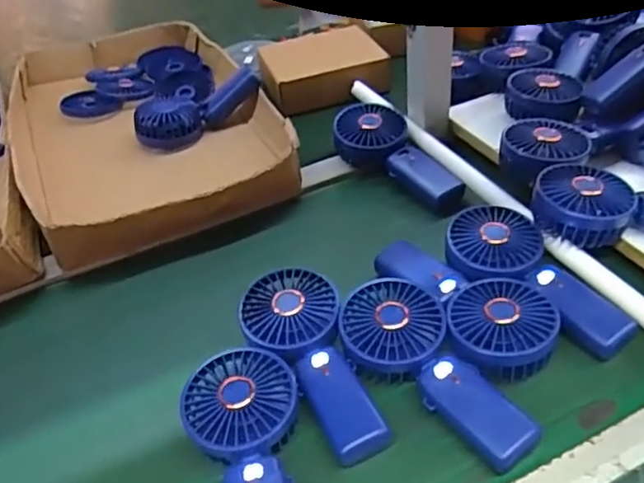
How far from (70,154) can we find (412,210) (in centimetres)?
46.6

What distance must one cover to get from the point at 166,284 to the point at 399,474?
12.80 inches

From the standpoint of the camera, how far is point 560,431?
460 mm

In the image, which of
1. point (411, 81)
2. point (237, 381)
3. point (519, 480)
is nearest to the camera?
point (519, 480)

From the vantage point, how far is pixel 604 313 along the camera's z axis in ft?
1.69

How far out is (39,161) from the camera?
804 millimetres

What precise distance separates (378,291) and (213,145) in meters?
0.38

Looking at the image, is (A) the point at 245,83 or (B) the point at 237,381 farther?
(A) the point at 245,83

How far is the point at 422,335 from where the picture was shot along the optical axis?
1.635 ft

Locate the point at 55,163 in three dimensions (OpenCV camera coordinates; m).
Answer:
(-0.346, -0.101, 0.804)

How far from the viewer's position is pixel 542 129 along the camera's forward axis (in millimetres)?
626

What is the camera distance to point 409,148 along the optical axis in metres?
0.70

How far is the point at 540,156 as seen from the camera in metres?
0.61

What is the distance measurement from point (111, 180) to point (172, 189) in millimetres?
84

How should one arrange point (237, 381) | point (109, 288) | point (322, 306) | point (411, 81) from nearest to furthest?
point (237, 381), point (322, 306), point (109, 288), point (411, 81)

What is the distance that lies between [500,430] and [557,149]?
30.1 centimetres

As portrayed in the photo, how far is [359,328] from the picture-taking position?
51.0 cm

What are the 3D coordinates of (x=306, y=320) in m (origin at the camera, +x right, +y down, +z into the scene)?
(-0.013, 0.067, 0.523)

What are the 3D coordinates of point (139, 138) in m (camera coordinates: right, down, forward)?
(-0.240, -0.135, 0.815)

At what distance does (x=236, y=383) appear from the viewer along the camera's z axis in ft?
1.56

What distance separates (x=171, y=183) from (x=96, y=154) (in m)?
0.13

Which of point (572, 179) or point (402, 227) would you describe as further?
point (402, 227)

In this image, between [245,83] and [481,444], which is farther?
[245,83]
